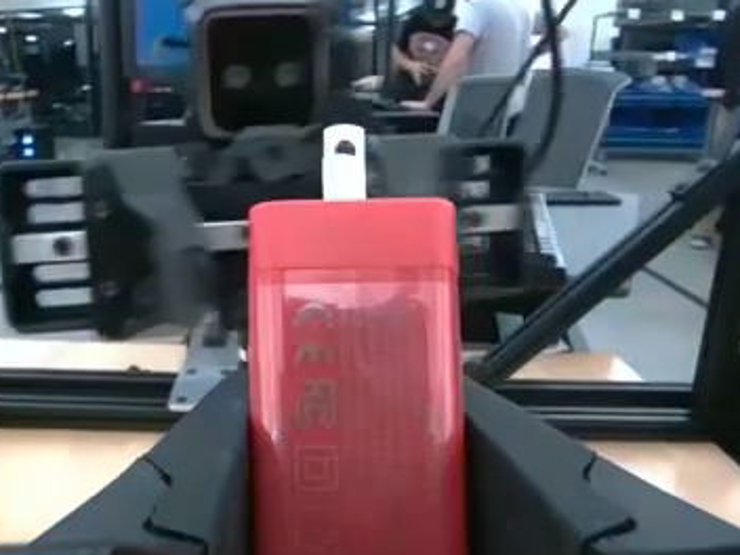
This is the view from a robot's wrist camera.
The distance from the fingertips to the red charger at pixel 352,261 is 37 mm.
